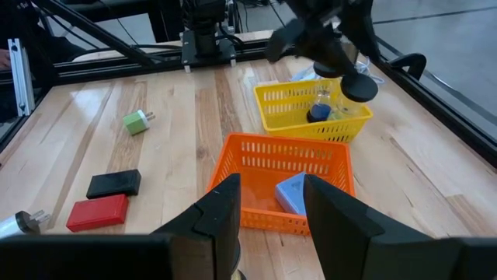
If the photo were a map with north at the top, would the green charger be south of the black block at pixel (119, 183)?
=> no
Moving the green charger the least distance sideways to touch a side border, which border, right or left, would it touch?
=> left
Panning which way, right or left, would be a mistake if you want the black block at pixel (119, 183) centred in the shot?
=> right
